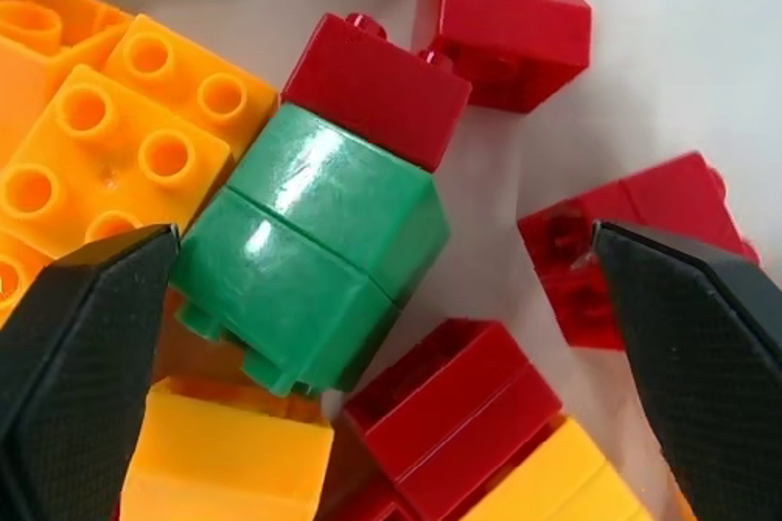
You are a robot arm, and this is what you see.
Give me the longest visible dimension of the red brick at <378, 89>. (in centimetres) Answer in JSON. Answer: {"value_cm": 2.8}
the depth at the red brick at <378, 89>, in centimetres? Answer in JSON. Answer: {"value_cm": 10.4}
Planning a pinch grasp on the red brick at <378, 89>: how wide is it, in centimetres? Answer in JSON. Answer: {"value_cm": 1.7}
